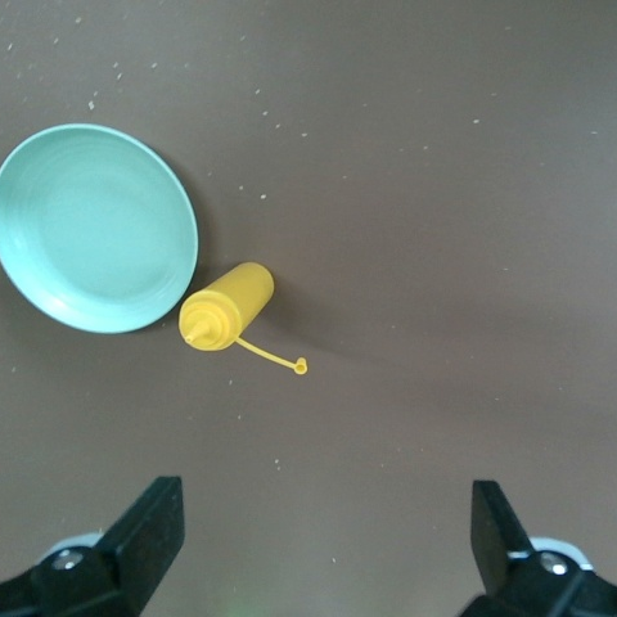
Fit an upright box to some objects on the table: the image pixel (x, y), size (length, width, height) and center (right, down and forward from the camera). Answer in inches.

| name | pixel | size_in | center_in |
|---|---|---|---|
| yellow squeeze bottle | [214, 318] | [3.9, 1.7, 6.5] | [-1.5, 0.0, 17.3] |

